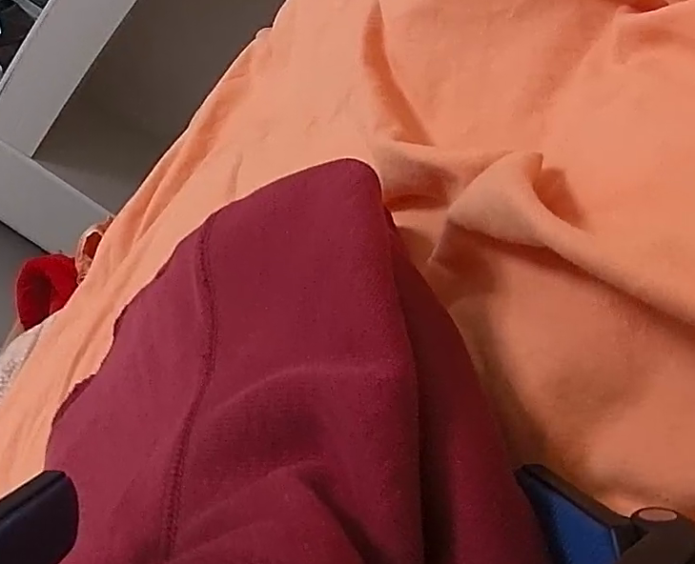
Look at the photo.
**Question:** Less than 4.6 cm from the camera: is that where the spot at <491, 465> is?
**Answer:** No.

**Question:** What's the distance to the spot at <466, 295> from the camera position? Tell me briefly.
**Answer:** The spot at <466, 295> sits about 18.8 cm away.

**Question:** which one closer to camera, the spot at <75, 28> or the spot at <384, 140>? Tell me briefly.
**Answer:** It looks like the spot at <384, 140> is nearer.

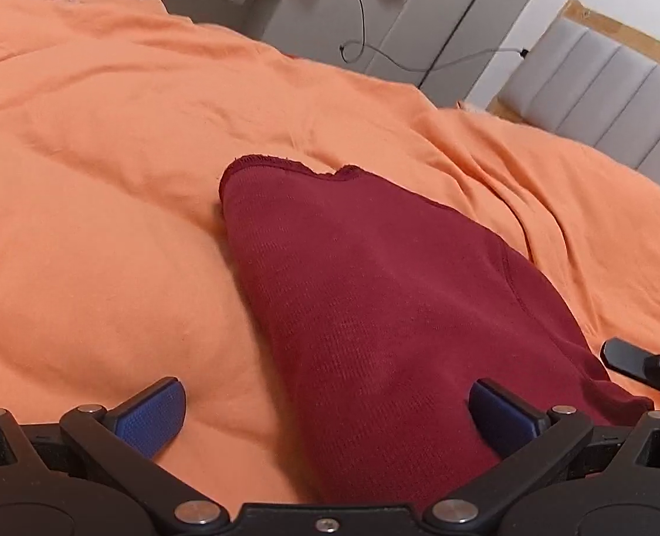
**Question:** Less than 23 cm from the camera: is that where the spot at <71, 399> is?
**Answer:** Yes.

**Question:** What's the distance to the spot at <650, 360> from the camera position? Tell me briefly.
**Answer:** The spot at <650, 360> sits about 18.9 cm away.

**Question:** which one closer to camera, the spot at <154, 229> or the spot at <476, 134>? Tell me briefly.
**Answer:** It looks like the spot at <154, 229> is nearer.

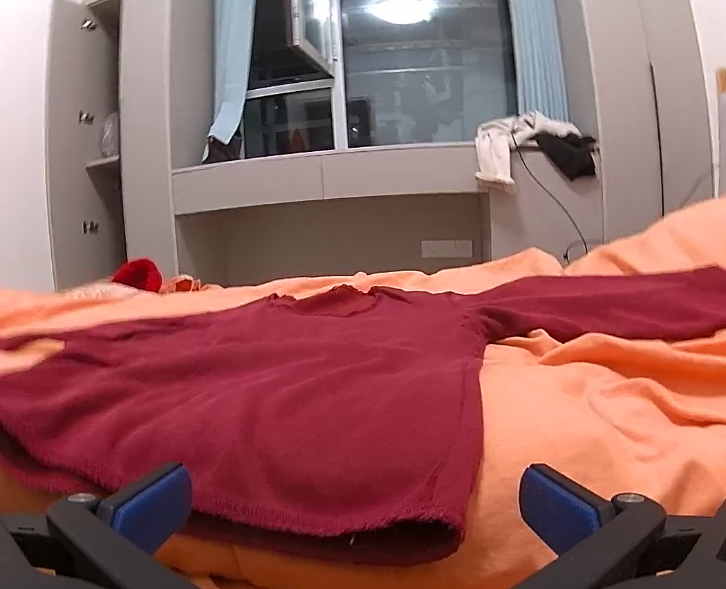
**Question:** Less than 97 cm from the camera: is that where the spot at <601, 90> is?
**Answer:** No.

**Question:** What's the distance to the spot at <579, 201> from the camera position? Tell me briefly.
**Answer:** The spot at <579, 201> sits about 197.8 cm away.

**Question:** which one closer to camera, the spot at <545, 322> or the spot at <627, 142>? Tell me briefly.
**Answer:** It looks like the spot at <545, 322> is nearer.

